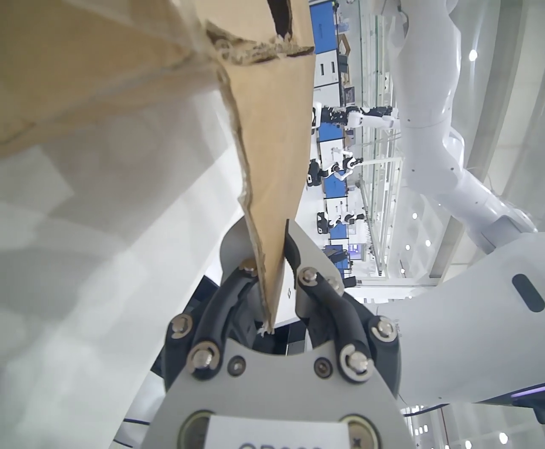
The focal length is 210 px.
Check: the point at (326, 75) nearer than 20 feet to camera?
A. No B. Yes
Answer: B.
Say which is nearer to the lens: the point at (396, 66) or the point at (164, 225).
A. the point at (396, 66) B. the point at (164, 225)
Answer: B.
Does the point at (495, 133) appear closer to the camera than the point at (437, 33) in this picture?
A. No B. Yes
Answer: A.
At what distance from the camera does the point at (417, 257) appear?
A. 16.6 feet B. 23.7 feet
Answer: B.
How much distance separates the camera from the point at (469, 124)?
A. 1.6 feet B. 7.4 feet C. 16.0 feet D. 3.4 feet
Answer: C.
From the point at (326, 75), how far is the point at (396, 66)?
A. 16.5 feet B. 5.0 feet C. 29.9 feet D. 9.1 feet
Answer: D.
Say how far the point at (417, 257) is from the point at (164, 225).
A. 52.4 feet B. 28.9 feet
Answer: B.
